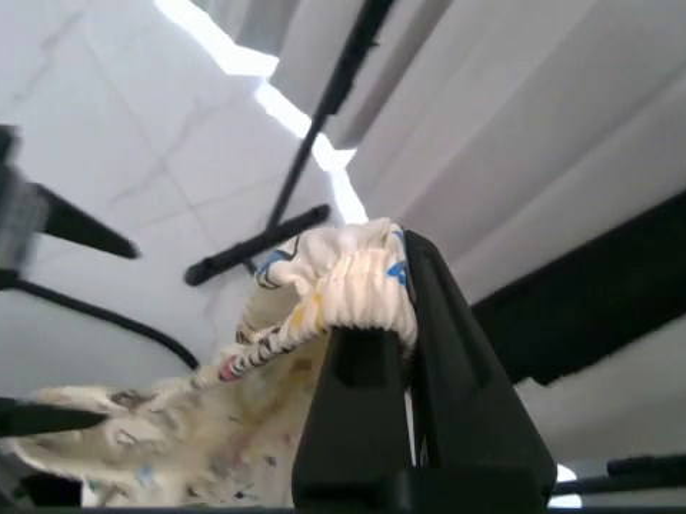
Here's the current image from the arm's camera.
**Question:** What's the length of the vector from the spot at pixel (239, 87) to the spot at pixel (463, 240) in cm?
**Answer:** 74.6 cm

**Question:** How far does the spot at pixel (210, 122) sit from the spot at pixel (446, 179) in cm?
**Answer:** 62.3 cm

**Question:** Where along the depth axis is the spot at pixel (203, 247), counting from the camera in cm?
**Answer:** 102.3 cm

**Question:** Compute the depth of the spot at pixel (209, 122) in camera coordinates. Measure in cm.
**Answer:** 118.1 cm

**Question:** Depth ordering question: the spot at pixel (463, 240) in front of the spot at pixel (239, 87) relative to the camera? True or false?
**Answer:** true

